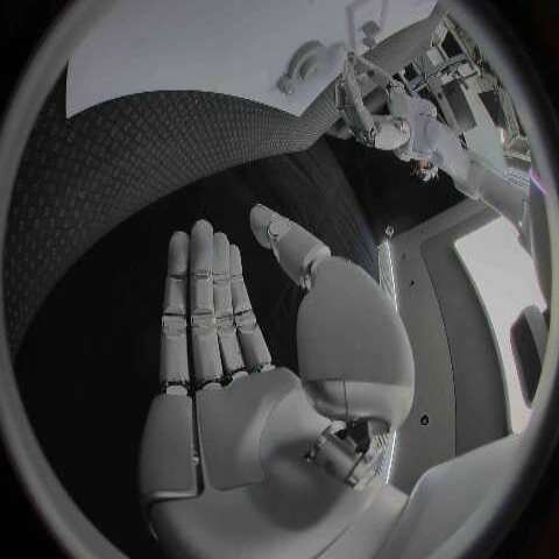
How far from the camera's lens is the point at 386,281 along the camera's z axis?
2.309 m

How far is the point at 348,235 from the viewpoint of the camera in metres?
1.620

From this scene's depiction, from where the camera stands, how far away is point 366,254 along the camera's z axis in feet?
6.510

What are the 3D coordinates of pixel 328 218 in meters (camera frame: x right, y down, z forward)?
(0.479, -0.436, 1.352)

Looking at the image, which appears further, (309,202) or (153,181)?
(309,202)

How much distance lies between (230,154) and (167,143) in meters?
0.141

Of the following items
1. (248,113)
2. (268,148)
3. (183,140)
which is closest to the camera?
(183,140)

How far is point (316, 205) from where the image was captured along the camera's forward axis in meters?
1.235

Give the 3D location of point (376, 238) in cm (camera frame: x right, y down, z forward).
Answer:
(205.2, -64.9, 279.4)

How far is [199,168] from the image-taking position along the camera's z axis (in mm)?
203

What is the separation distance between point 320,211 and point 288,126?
1.040 m

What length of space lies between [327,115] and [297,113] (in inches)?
8.67

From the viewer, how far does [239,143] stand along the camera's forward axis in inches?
9.30

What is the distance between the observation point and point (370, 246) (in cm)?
229.6

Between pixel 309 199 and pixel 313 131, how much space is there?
0.745m

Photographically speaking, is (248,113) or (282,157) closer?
(248,113)

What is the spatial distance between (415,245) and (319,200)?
7.292 feet

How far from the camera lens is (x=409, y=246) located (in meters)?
2.222

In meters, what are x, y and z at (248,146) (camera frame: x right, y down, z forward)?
(-0.056, -0.209, 0.267)

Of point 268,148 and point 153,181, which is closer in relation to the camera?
point 153,181

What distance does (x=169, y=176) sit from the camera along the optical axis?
16.0 cm

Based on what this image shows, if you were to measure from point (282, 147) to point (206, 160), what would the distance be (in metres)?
0.283

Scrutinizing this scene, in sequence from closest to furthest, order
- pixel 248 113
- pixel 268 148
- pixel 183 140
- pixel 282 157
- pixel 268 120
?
pixel 183 140, pixel 248 113, pixel 268 120, pixel 268 148, pixel 282 157
